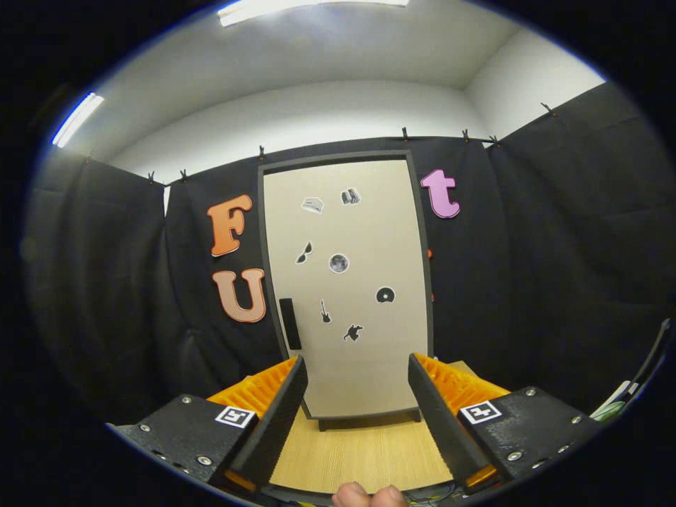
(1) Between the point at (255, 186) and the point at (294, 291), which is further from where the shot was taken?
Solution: point at (255, 186)
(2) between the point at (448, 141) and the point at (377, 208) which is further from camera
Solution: point at (448, 141)
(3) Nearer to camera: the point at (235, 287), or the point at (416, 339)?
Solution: point at (416, 339)
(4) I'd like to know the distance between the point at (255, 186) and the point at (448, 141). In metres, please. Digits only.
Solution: 1.081
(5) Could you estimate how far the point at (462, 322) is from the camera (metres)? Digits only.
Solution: 1.004
